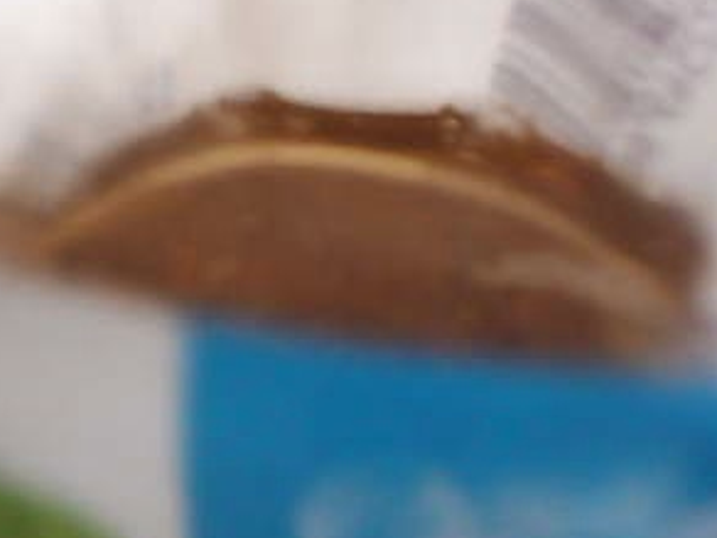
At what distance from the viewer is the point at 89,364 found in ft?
0.527

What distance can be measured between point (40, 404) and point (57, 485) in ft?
0.063

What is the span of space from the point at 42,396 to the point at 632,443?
0.083 m

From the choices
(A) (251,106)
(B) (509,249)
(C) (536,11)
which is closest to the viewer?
(B) (509,249)

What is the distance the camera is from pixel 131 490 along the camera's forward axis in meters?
0.188

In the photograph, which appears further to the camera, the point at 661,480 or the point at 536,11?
the point at 536,11

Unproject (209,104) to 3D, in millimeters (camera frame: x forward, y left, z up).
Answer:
(226, 31, 34)

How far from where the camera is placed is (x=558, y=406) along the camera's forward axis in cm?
15.4

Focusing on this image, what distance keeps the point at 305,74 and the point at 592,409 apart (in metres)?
0.107

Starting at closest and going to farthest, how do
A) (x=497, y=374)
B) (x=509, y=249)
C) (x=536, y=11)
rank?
(x=497, y=374) → (x=509, y=249) → (x=536, y=11)

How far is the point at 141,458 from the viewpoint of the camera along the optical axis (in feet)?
0.614

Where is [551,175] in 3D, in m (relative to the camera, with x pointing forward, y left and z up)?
(0.230, -0.039, 0.019)

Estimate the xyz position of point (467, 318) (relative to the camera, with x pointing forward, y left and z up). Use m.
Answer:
(0.191, -0.018, -0.008)

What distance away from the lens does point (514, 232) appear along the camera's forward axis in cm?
20.6

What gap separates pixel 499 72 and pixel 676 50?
4.2 cm

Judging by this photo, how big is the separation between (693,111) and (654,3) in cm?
3.0

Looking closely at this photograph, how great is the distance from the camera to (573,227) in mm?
213

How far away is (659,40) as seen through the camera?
253 mm

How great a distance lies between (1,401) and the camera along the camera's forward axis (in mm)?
160

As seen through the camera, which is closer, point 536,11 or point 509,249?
point 509,249

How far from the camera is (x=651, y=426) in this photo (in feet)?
0.534

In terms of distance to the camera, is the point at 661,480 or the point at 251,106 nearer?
the point at 661,480
